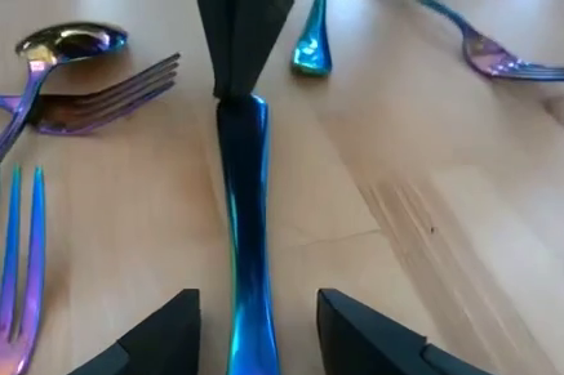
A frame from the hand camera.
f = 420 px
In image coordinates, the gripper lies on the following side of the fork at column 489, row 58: left.
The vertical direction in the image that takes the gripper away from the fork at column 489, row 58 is down.
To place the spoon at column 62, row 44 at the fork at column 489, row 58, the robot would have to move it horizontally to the right in the image.
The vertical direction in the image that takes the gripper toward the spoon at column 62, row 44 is up.
